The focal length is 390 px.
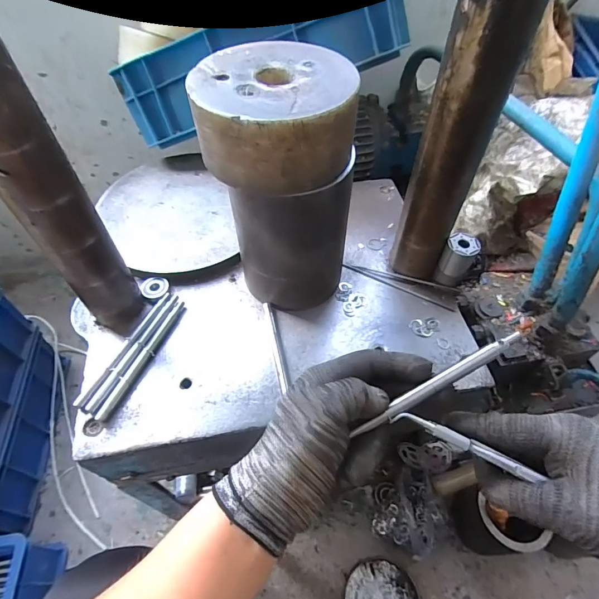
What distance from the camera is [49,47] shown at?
758 millimetres

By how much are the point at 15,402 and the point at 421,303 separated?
0.758 m

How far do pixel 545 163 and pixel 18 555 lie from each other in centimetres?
99.2

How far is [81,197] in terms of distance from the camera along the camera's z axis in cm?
37.3

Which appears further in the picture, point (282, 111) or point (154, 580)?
point (282, 111)

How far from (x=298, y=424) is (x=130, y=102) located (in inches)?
22.40

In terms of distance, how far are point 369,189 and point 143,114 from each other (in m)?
0.373

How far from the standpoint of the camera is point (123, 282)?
17.84 inches

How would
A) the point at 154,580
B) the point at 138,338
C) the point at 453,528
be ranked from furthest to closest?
the point at 453,528 > the point at 138,338 > the point at 154,580

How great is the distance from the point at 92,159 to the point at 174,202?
0.507 metres

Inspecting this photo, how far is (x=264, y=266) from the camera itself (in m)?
0.439

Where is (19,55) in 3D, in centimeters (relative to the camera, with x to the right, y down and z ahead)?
(-56.2, -48.9, 77.5)

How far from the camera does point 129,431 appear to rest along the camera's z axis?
0.408 meters

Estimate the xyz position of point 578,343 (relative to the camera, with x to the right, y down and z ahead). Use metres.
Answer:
(0.403, 0.063, 0.560)

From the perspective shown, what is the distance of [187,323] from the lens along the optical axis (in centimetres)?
48.8

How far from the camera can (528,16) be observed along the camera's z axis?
28.1 cm

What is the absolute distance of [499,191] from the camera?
615 mm

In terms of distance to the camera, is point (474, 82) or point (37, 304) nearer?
point (474, 82)

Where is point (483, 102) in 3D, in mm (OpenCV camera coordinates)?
(158, -169, 332)

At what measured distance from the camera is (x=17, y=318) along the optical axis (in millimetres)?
784

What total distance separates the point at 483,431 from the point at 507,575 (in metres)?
0.607

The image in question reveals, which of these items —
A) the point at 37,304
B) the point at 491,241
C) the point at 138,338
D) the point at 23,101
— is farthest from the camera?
the point at 37,304

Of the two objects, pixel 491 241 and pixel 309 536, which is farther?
pixel 309 536
